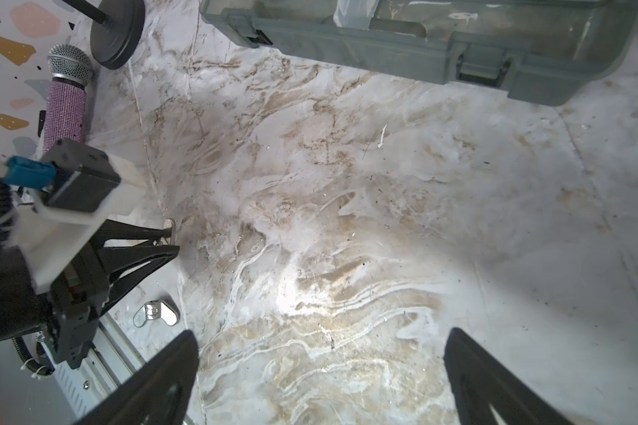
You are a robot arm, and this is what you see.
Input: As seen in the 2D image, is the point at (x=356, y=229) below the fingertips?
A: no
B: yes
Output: A: no
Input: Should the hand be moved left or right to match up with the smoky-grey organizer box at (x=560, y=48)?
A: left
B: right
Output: B: right
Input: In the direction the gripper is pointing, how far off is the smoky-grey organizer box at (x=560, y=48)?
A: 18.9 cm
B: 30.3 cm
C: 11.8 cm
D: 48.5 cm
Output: C: 11.8 cm
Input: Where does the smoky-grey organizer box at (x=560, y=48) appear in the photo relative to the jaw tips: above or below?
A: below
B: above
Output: B: above
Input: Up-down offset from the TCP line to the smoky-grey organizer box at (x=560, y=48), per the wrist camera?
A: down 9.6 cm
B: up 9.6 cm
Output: B: up 9.6 cm
